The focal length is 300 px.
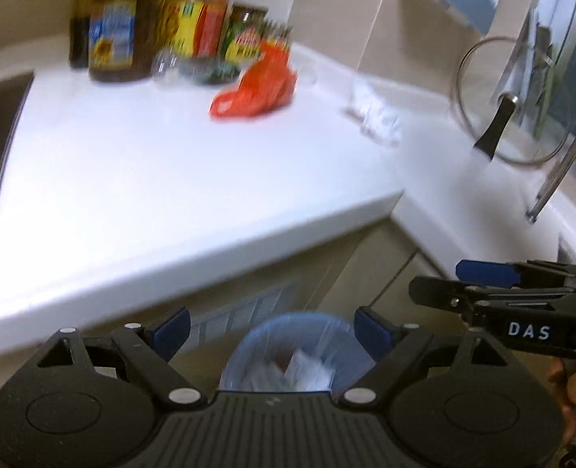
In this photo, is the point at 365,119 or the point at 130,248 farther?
the point at 365,119

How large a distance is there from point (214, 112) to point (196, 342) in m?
0.263

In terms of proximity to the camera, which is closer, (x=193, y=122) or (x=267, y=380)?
(x=193, y=122)

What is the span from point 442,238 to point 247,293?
0.215 m

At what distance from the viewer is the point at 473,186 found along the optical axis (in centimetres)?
40.4

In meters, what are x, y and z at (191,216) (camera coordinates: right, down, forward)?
(-0.066, -0.012, 0.201)

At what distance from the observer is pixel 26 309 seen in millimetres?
117

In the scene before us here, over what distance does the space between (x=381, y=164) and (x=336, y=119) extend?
4.50 inches

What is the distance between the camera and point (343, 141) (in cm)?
35.6

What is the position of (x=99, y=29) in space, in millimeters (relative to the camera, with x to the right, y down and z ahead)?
(-243, -272, 270)

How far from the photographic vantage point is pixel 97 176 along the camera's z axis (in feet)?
0.667

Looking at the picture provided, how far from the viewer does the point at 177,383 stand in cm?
6.4

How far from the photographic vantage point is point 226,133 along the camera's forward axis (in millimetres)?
296

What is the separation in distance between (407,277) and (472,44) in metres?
0.684

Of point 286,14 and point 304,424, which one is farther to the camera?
point 286,14

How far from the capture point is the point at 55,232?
157mm

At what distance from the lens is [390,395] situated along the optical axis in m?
0.063

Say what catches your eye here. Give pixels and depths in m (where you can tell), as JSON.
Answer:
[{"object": "orange-red wrapper", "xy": [255, 90], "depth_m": 0.313}, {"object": "white countertop", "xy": [160, 176], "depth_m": 0.221}, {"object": "blue liner", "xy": [293, 353], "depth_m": 0.485}, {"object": "glass pot lid", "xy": [509, 100]}, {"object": "crumpled white paper", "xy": [375, 114], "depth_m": 0.388}]
